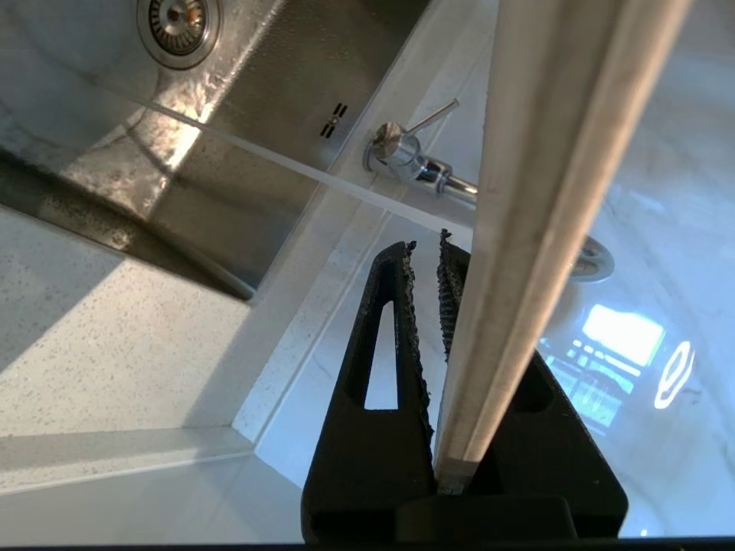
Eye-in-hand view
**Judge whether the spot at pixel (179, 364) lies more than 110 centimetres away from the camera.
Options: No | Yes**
No

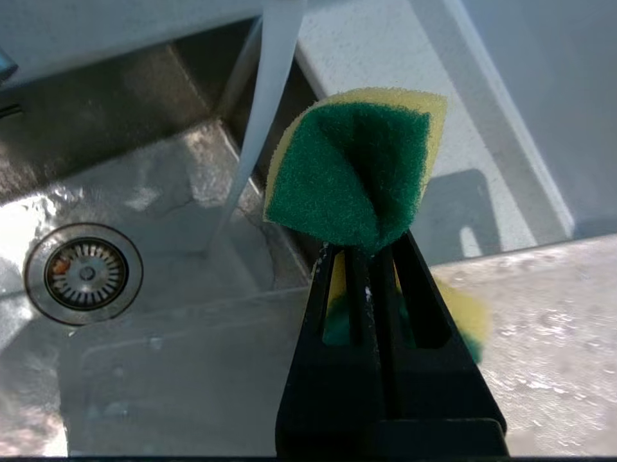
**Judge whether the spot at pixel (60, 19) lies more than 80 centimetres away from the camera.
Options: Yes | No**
No

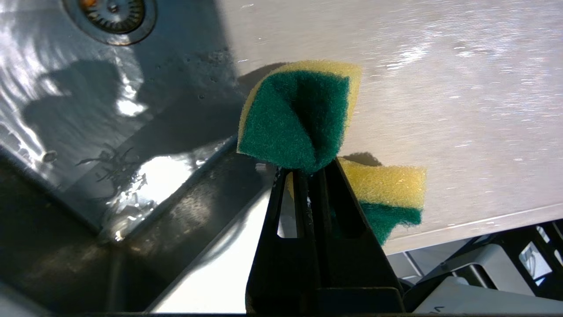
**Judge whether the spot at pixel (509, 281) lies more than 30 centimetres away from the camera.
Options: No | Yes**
Yes

